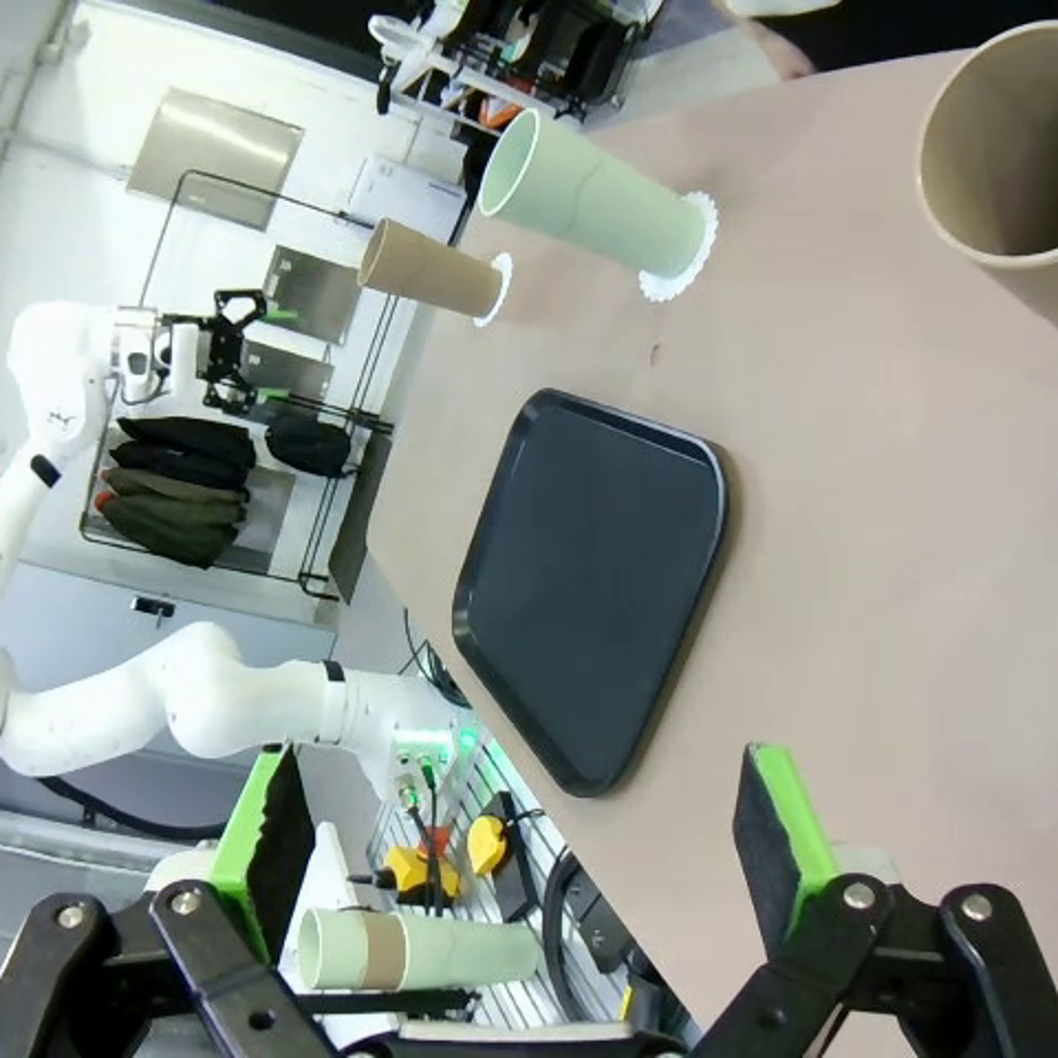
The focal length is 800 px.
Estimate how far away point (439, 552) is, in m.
0.901
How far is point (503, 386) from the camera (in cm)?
84.1
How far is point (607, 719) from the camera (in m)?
0.552
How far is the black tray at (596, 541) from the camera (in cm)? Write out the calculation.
Physical span ≈ 26.5 cm
Opposite edges: (525, 739), (640, 420)
Span in pixels = √((640 - 525)² + (739 - 420)²) = 339 px
Distance from the camera = focal length · physical span / span in pixels = 800 · 26.5 / 339 = 62.5 cm
